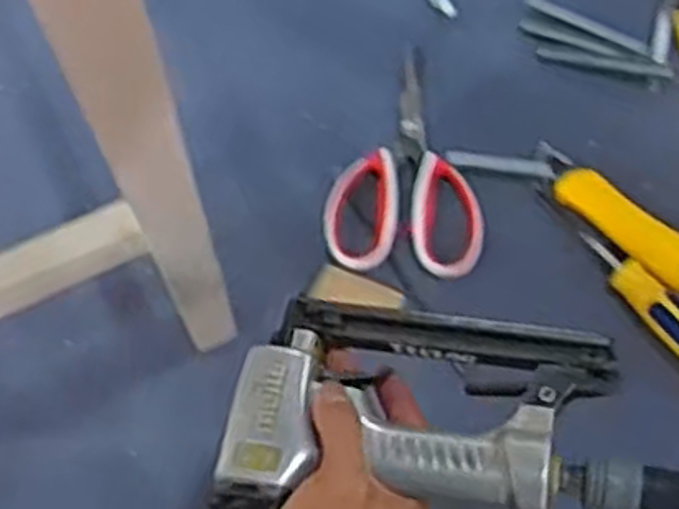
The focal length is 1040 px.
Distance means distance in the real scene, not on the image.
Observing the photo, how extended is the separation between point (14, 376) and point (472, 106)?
0.393 meters

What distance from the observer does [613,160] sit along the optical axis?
78.9cm

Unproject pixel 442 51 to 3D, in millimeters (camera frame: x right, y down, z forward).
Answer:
(81, -160, 827)

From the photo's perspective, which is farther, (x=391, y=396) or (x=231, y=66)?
(x=231, y=66)

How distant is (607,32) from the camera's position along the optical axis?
0.820 metres

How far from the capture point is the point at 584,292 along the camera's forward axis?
2.459 feet

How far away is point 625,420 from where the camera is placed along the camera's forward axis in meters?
0.772

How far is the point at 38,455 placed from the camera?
0.715 m

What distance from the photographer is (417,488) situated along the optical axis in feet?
1.747

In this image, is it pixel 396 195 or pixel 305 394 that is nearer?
pixel 305 394

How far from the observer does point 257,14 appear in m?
0.852

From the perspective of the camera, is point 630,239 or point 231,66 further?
point 231,66

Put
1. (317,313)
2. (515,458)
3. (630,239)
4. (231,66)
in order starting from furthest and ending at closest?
1. (231,66)
2. (630,239)
3. (317,313)
4. (515,458)

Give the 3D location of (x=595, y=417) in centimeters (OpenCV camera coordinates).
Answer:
(19.3, 12.3, 78.2)

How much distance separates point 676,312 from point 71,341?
0.424 metres

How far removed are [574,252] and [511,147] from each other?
0.093 m

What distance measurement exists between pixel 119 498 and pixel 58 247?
0.771ft

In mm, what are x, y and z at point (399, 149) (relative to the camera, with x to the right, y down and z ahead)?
(46, -80, 797)

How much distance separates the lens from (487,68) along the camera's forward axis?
2.676 feet

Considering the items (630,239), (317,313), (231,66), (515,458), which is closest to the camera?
(515,458)

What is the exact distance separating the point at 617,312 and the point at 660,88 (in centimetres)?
18.7

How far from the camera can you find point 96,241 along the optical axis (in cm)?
54.7
